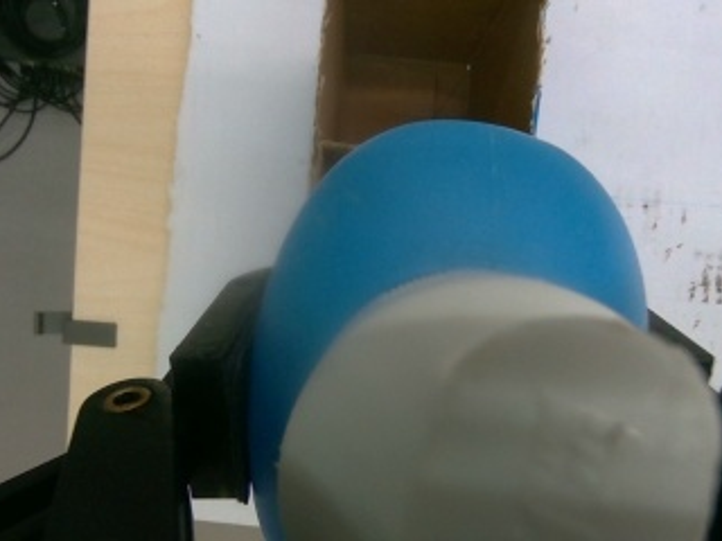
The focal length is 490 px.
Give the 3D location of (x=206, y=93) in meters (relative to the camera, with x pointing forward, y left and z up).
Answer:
(0.386, 0.122, 0.139)

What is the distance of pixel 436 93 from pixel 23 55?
1.02 m

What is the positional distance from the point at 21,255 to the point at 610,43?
1.18m

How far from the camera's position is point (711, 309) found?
0.39 metres

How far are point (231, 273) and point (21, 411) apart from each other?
1016 millimetres

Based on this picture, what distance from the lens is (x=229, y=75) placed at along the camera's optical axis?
1.263 ft

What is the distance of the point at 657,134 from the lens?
37.8 cm

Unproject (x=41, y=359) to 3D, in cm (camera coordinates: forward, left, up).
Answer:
(109.3, 71.0, -19.8)

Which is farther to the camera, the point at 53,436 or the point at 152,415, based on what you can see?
the point at 53,436

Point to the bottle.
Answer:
(443,226)

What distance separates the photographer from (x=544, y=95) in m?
0.38

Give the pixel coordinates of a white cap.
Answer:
(499, 415)

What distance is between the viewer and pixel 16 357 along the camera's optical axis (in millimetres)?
1094

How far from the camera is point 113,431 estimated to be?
72mm

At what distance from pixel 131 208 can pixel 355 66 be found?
0.21m

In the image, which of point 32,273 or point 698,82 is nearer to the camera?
point 698,82

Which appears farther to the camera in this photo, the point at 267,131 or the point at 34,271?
the point at 34,271

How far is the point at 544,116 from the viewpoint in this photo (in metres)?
0.38

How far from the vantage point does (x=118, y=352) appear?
1.363 ft
